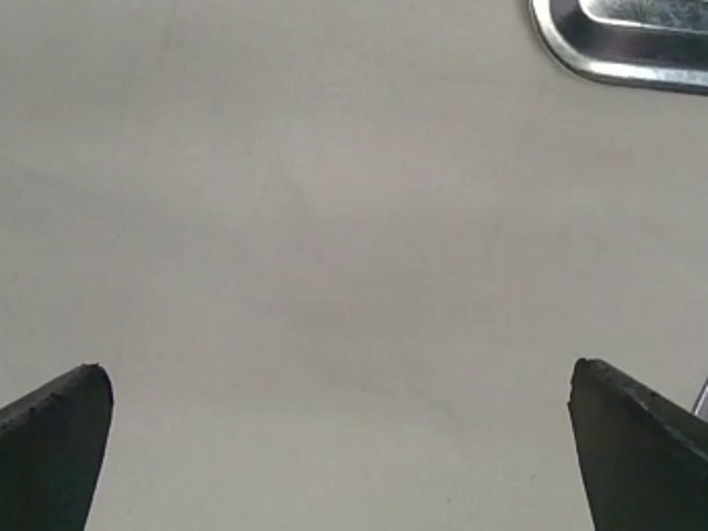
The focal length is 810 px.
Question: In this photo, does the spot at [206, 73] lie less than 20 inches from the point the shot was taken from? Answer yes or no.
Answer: Yes

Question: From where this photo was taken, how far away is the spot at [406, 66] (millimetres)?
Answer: I'd estimate 288 millimetres.

